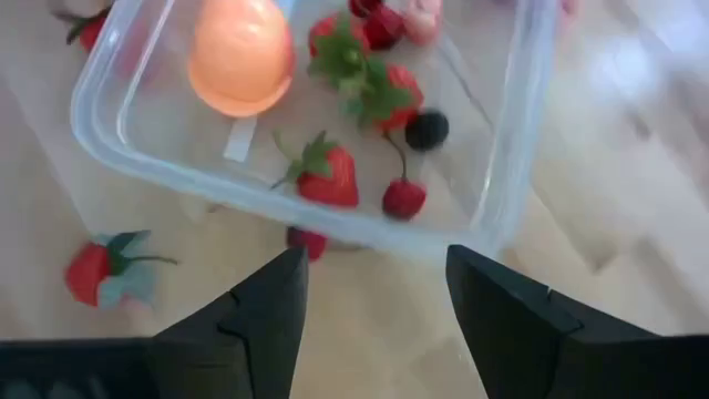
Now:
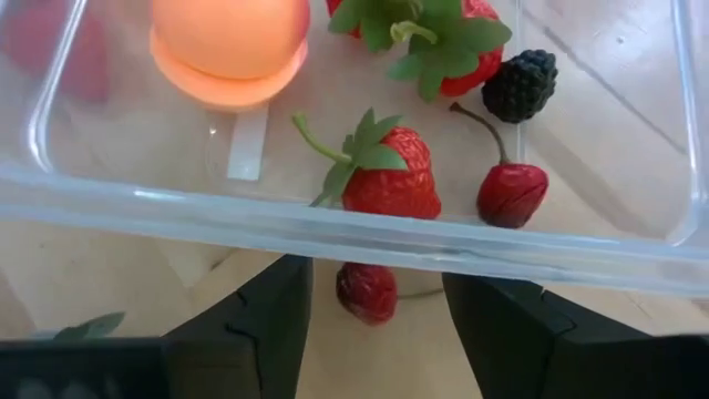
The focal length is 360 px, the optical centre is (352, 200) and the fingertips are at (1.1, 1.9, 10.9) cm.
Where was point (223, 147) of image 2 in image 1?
[224, 136]
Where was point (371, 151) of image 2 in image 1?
[315, 161]
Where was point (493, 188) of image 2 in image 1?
[391, 195]
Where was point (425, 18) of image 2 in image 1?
[370, 77]
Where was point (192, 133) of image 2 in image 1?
[205, 124]
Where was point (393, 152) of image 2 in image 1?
[329, 165]
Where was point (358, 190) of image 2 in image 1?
[305, 182]
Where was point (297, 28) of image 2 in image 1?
[283, 70]
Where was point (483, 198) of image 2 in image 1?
[385, 198]
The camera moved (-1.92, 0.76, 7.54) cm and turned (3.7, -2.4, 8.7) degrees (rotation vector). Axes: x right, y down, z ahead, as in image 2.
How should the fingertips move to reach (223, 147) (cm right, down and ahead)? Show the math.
Match in image 1: (224, 136)
Lens distortion: small
Without the rotation = (224, 136) rotated by (-3.7, 2.4, -8.7) degrees = (235, 179)
Parallax in y = 179 − 147 = 32 px
Pixels from centre = 179 − 200 = -21 px
Depth = (focal length × move down − pixels from centre × move ahead) ÷ parallax = (360 × 0.76 − (-21) × 7.54) ÷ 32 = (273.6 − (-158.34)) ÷ 32 = 431.94 ÷ 32 = 13.5 cm
Right of the camera = (x − centre x) × depth ÷ focal length = (223 − 352) × 13.5 ÷ 360 = -4.8 cm
Down from the camera = (y − centre y) × depth ÷ focal length = (147 − 200) × 13.5 ÷ 360 = -2.0 cm
Offset = (right, down, depth) − fingertips = (-4.8, -2.0, 13.5) − (1.1, 1.9, 10.9) = (-5.9, -3.9, 2.6) cm
Between the fingers? no
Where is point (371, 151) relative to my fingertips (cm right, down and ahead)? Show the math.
Match in image 1: (315, 161)
Lens distortion: small
Without the rotation = (315, 161) rotated by (-3.7, 2.4, -8.7) degrees = (327, 189)
Parallax in x = 327 − 371 = -44 px
Pixels from centre = 327 − 352 = -25 px
Depth = (focal length × move right − pixels from centre × move ahead) ÷ parallax = (360 × (-1.92) − (-25) × 7.54) ÷ (-44) = (-691.2 − (-188.5)) ÷ (-44) = -502.7 ÷ (-44) = 11.4 cm
Right of the camera = (x − centre x) × depth ÷ focal length = (371 − 352) × 11.4 ÷ 360 = 0.6 cm
Down from the camera = (y − centre y) × depth ÷ focal length = (151 − 200) × 11.4 ÷ 360 = -1.6 cm
Offset = (right, down, depth) − fingertips = (0.6, -1.6, 11.4) − (1.1, 1.9, 10.9) = (-0.5, -3.5, 0.5) cm
Between the fingers? no
